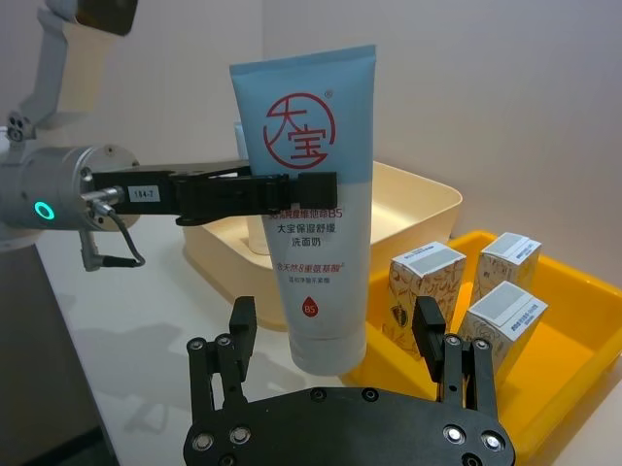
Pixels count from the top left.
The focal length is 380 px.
Going straight from the red circular logo seen at (298, 143) to the small white carton seen at (508, 259) covers 9.3 inches.
Looking at the red circular logo seen at (298, 143) and the small white carton seen at (508, 259), the one further back is the small white carton.
To grasp the red circular logo seen at (298, 143), the gripper must open about 1.4 inches.
